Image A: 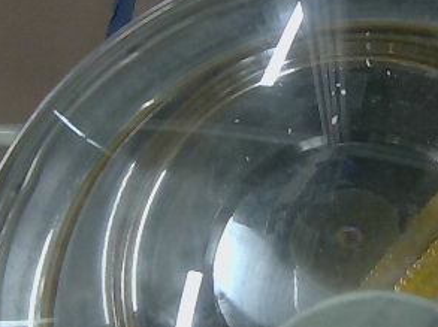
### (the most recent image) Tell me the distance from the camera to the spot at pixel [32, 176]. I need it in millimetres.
Roughly 206 millimetres.

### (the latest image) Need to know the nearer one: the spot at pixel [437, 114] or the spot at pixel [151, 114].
I'd say the spot at pixel [151, 114].

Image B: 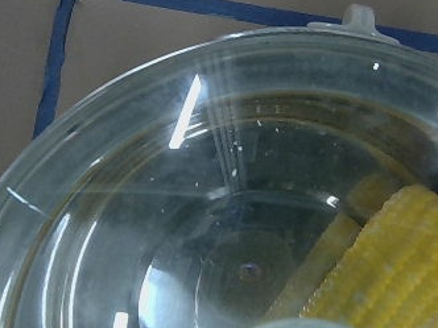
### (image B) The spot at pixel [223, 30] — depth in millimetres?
Roughly 339 millimetres from the viewpoint.

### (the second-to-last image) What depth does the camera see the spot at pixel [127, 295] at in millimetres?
About 262 millimetres from the camera.

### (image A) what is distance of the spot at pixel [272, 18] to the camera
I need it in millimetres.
Depth: 199 millimetres.

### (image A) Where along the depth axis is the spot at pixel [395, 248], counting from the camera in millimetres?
I'd say 295 millimetres.

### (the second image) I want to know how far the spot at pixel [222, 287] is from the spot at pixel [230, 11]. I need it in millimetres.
150 millimetres or so.

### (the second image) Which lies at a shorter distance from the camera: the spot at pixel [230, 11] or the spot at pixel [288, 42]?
The spot at pixel [288, 42] is the nearer one.

